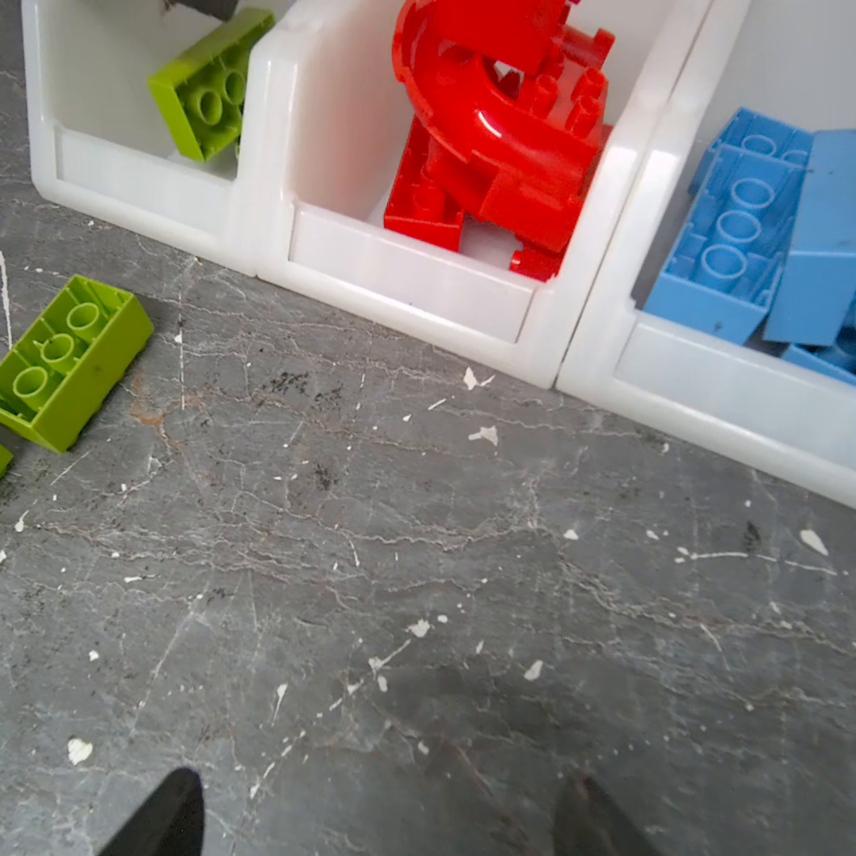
How far must I translate sideways so my jaws align with the containers located at column 394, row 277? Measure in centimeters. Reply in plain English. Centering the tool tip on the containers located at column 394, row 277 calls for a sideways translation of 0.6 centimeters right.
Where does the containers located at column 394, row 277 lie vertically with respect to the gripper's line of approach, according to the wrist camera? Measure in centimeters. Reply in plain English. The TCP, moving up or down in the tool frame to center on the containers located at column 394, row 277, needs to go 6.2 centimeters up.
What distance along the pointing axis separates the jaws from the containers located at column 394, row 277? Measure in centimeters. Reply in plain English. Along the gripper's pointing direction, the containers located at column 394, row 277 lies ahead of the fingertips by 13.8 centimeters.
